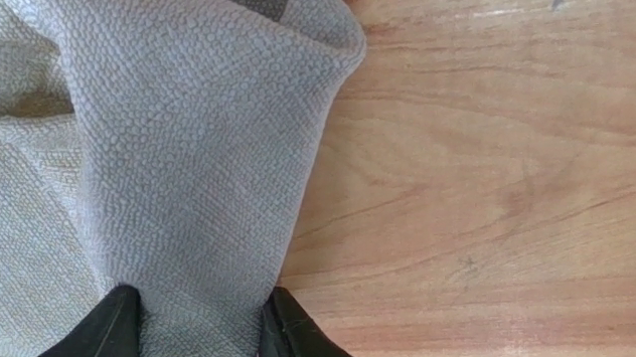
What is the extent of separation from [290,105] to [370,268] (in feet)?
0.156

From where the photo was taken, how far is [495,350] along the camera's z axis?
157 mm

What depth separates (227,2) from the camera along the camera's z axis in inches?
4.37

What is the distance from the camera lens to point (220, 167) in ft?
0.393

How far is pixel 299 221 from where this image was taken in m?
0.142

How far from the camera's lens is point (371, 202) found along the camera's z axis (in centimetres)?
14.0

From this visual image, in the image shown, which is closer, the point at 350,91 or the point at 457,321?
the point at 350,91

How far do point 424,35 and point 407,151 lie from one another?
0.023 metres

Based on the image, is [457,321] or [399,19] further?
[457,321]

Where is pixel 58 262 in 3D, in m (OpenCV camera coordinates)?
(-0.061, 0.020, 0.144)

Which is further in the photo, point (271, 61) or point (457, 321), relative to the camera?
point (457, 321)

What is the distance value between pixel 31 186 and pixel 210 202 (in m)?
0.044

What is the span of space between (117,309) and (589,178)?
0.311ft

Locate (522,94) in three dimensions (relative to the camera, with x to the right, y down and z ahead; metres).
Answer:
(0.036, -0.015, 0.129)

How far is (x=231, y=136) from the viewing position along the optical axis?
11.7 centimetres

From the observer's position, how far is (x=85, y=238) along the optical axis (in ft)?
0.432

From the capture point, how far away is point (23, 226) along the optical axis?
140 millimetres

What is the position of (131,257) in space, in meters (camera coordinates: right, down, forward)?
(-0.038, 0.016, 0.126)

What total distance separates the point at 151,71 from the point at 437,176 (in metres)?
0.061

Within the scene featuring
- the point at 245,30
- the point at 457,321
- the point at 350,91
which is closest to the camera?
the point at 245,30

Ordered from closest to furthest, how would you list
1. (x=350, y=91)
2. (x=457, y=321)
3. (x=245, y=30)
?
(x=245, y=30)
(x=350, y=91)
(x=457, y=321)

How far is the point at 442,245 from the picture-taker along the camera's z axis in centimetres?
14.5

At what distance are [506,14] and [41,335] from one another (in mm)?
127
